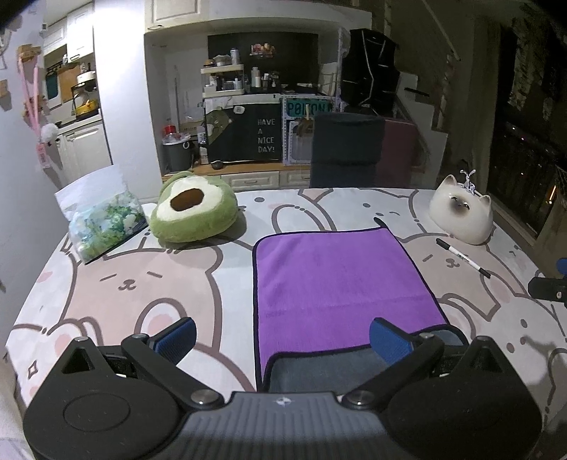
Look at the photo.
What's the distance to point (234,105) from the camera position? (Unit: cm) 175.9
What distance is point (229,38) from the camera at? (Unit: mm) 1594
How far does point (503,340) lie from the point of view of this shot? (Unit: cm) 30.8
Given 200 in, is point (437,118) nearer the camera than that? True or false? true
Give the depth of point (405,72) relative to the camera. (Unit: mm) 1565
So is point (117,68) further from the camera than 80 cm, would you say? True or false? true
